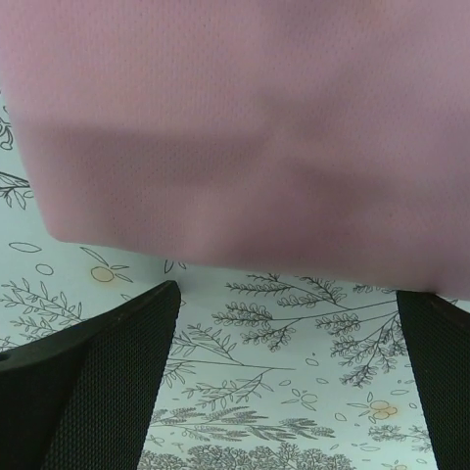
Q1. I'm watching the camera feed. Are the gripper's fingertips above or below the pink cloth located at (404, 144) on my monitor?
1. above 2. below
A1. 2

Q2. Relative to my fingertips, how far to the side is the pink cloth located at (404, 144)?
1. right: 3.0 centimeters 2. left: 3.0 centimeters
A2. 1

